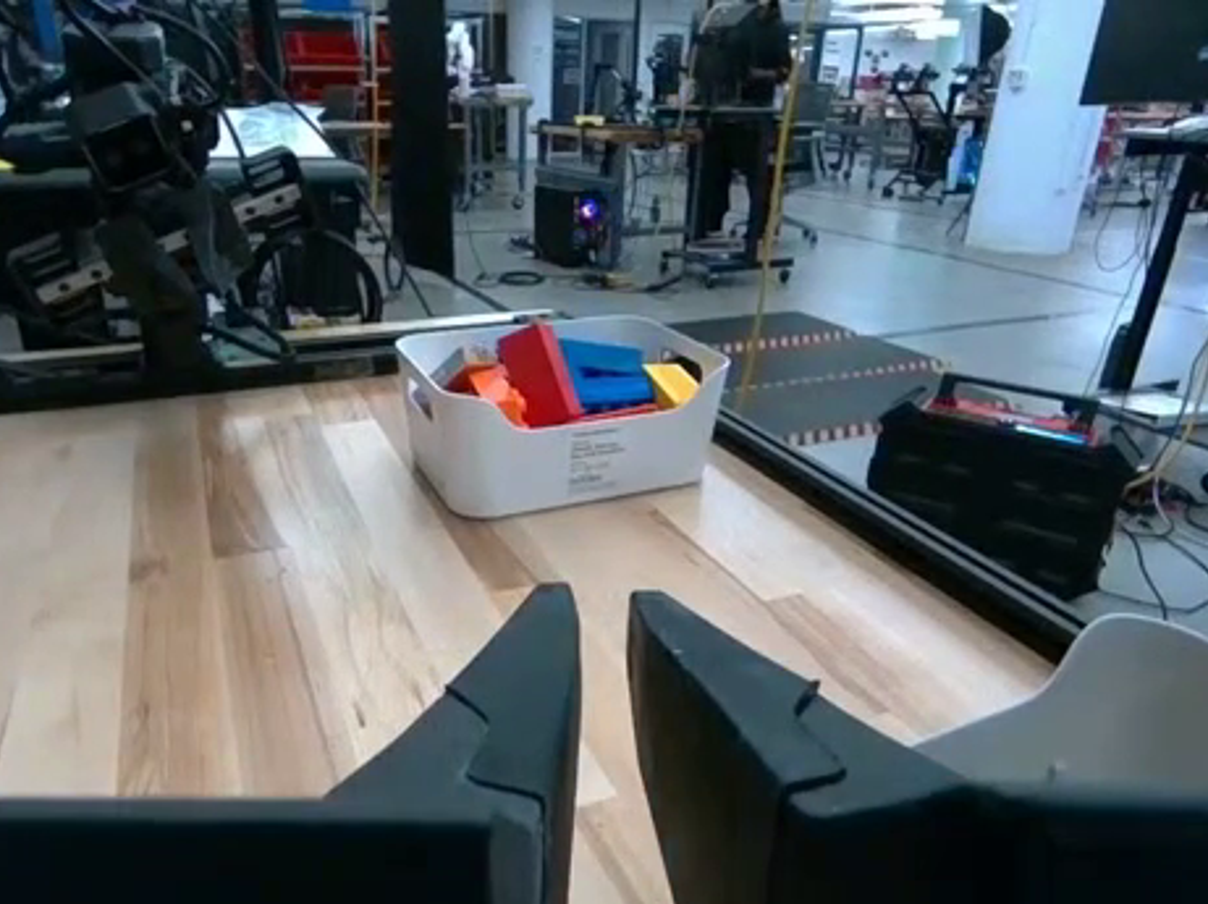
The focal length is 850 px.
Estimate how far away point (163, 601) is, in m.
0.420
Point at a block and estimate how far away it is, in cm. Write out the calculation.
Pixel: (530, 355)
Edge pixels: (520, 330), (560, 424)
Apparent size = √((560 − 520)² + (424 − 330)²) = 102 px
True size ≈ 6.4 cm
Depth = focal length × true size / apparent size = 850 × 6.4 / 102 = 53.3 cm
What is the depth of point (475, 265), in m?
4.858
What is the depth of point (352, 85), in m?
4.701
